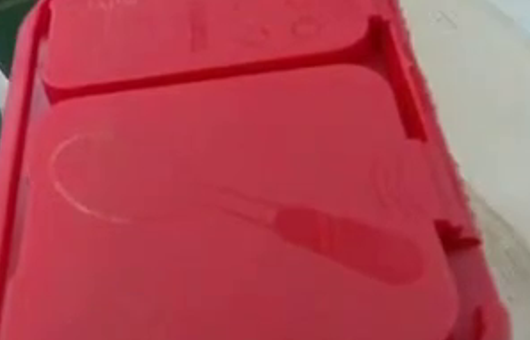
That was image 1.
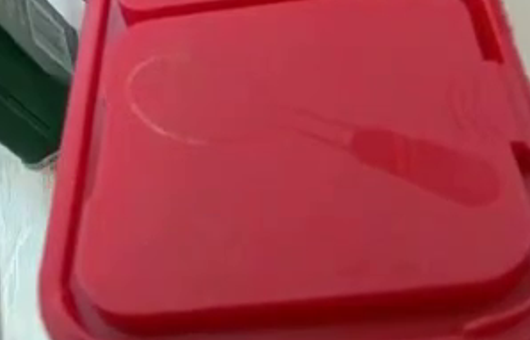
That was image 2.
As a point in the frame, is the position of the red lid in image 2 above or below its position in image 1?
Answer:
above
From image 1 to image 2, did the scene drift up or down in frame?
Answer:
up
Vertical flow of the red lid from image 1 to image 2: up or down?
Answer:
up
